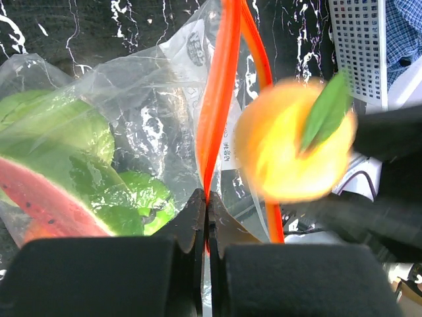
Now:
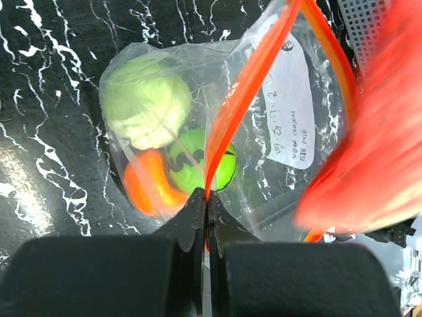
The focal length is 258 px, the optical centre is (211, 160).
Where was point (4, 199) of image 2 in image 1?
out of view
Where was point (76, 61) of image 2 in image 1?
[18, 37]
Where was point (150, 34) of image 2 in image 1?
[121, 8]
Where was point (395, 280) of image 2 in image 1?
hidden
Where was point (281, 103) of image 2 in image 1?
hidden
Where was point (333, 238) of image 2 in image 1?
[296, 229]
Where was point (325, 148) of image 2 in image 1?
hidden
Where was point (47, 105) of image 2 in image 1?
out of view
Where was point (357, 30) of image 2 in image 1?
[342, 25]
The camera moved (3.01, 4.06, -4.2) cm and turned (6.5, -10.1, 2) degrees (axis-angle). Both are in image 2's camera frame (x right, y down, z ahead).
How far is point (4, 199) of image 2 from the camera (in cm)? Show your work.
In image 1: out of view, so can't triangulate
Depth ≈ 28.3 cm
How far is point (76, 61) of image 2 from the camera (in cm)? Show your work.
In image 1: (18, 37)
Lens distortion: small
Corrected for the turn = (18, 37) rotated by (-6.5, 10.1, -2) degrees = (84, 87)
Parallax in y = 87 − 61 = 26 px
Pixels from centre = 87 − 160 = -73 px
Depth = (focal length × move down − pixels from centre × move ahead) / parallax = (258 × 4.06 − (-73) × (-4.2)) / 26 = (1047.48 − 306.6) / 26 = 740.88 / 26 = 28.5 cm
